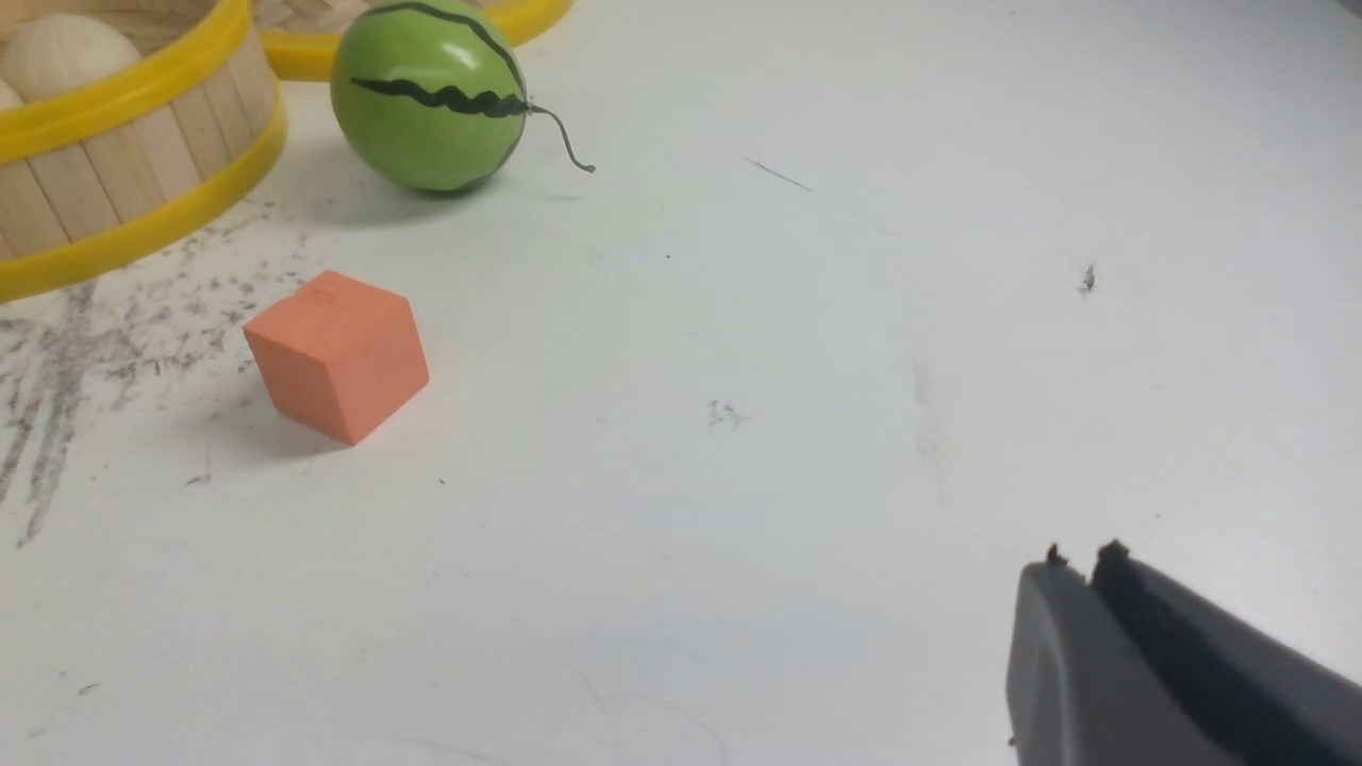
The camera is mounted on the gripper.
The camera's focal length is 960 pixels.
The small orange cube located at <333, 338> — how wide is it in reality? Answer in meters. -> 0.054 meters
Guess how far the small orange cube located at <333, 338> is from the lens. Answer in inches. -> 11.4 inches
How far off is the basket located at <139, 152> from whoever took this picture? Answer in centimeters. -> 36.5 centimeters
